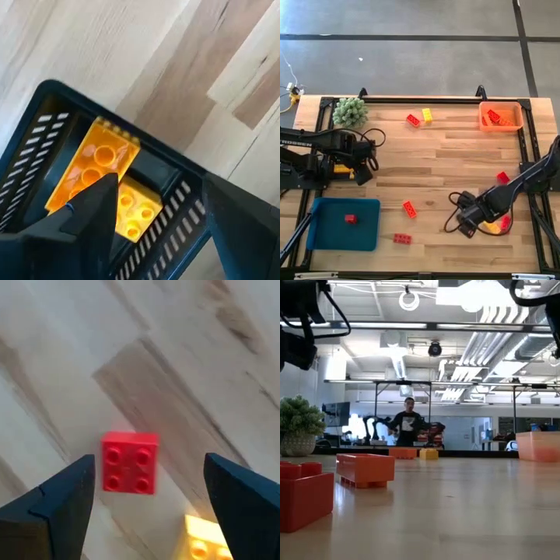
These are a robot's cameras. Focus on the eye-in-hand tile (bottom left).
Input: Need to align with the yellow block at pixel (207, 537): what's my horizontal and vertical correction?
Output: Move 3.7 centimeters to the right and 6.4 centimeters down to align with the yellow block at pixel (207, 537).
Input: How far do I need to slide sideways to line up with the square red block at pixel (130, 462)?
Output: Probably 1.0 centimeters to the left.
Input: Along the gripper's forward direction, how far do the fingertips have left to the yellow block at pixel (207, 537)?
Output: Roughly 2.1 centimeters ahead of the tips.
